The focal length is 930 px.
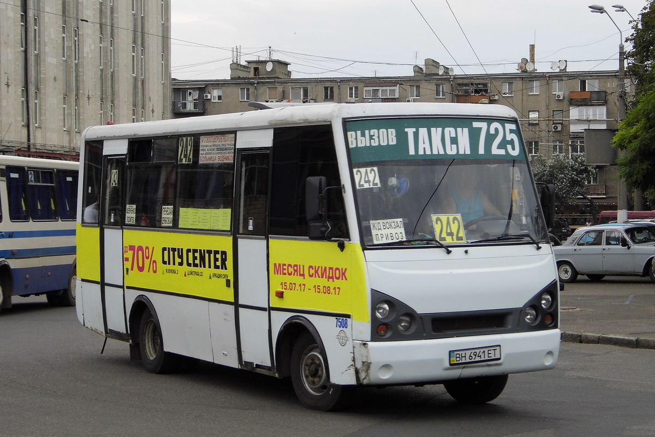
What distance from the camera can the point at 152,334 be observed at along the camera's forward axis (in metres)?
11.0

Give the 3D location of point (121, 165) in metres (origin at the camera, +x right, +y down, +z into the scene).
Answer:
(-2.55, -0.65, 11.55)

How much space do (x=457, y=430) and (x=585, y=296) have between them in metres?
15.3

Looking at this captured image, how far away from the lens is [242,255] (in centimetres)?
905

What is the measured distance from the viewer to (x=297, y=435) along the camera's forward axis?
7.24 meters

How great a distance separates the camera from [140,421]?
7.97m

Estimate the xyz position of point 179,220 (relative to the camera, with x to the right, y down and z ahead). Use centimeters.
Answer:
(-162, 3, 1022)

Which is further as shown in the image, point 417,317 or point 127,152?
point 127,152

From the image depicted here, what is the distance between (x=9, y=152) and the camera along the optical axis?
21438 millimetres

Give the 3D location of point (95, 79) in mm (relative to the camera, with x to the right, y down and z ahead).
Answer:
(-12921, -7747, 51844)

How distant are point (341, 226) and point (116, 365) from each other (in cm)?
518

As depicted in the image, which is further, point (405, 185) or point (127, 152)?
point (127, 152)

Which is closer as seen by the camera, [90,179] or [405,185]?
[405,185]

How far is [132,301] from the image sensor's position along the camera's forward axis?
11.1 meters

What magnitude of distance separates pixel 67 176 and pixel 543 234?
44.2ft

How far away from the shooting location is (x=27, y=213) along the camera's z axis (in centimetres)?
1834

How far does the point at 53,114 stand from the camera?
48.0 meters

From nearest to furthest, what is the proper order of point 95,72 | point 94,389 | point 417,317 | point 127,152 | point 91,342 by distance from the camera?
point 417,317 < point 94,389 < point 127,152 < point 91,342 < point 95,72

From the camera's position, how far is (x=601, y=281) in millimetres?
28422

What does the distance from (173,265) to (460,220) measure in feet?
12.2

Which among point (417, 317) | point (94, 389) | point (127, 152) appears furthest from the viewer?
point (127, 152)

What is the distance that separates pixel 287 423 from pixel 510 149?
3.13 m

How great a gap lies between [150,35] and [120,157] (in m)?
47.7
